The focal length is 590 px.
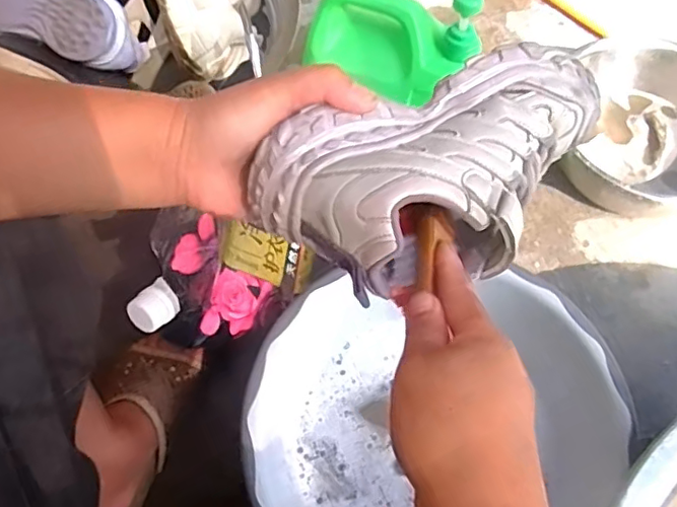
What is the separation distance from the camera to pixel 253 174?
1.075ft

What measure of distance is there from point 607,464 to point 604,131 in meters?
0.522

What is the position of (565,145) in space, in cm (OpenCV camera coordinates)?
(14.9, -7.1, 38.0)

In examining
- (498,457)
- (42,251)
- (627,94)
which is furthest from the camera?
(627,94)

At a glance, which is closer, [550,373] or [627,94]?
[550,373]

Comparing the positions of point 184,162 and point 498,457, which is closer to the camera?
point 498,457

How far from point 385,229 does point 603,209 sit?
0.631 meters

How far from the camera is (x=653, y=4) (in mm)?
1029

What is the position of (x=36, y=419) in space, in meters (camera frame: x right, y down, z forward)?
(-0.168, 0.092, 0.338)

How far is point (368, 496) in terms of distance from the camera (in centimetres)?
60.3

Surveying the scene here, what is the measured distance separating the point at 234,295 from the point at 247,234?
0.223ft

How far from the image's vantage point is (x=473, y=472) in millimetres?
218

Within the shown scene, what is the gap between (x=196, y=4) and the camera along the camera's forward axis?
68.7 centimetres

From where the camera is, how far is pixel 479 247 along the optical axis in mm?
364

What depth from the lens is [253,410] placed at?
0.539 meters

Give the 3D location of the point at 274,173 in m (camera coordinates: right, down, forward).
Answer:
(-0.034, -0.042, 0.317)

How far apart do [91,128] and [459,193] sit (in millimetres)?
193

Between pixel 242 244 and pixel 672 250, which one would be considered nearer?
pixel 242 244

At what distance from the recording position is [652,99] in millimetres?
875

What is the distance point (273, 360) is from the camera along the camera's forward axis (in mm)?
655

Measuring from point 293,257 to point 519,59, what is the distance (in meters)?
0.368

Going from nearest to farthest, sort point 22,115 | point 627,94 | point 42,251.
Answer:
1. point 22,115
2. point 42,251
3. point 627,94
